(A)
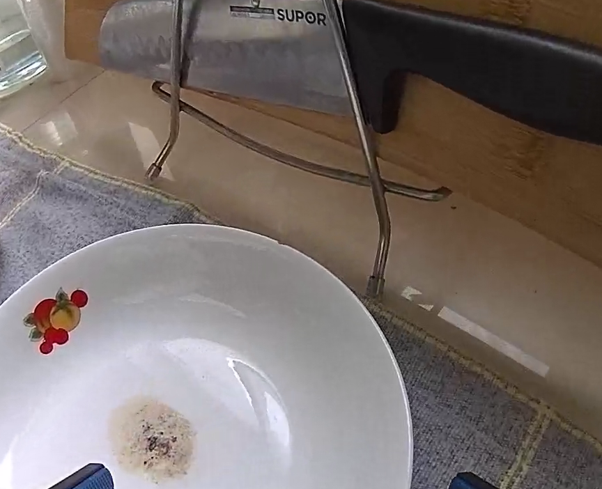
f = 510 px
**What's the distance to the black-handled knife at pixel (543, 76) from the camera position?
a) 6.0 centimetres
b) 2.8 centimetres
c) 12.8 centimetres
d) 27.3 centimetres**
c

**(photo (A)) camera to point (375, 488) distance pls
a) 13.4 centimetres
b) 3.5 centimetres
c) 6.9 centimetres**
a

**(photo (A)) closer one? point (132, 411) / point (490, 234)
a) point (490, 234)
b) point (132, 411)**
b

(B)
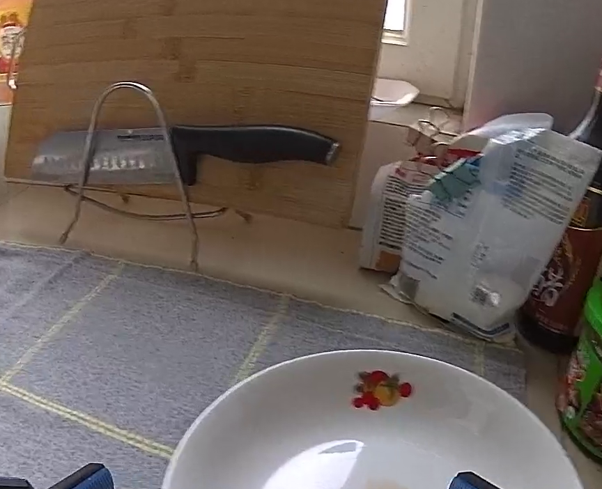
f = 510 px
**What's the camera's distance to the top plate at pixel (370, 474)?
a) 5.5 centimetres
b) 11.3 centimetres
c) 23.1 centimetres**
c

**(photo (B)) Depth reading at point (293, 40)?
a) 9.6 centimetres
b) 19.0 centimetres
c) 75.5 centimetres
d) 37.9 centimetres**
d

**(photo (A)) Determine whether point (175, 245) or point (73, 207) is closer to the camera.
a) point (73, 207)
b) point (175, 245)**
b

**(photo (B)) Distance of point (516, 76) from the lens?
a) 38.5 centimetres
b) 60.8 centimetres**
a

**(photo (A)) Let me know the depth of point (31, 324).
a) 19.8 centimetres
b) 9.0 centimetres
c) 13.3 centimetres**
a

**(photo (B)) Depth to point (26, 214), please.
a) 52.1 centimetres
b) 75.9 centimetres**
a

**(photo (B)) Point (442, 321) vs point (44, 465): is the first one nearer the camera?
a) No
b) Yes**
a

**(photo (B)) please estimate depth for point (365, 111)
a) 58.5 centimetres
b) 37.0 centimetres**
b

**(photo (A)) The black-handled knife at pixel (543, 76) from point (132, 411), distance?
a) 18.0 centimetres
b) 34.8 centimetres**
a

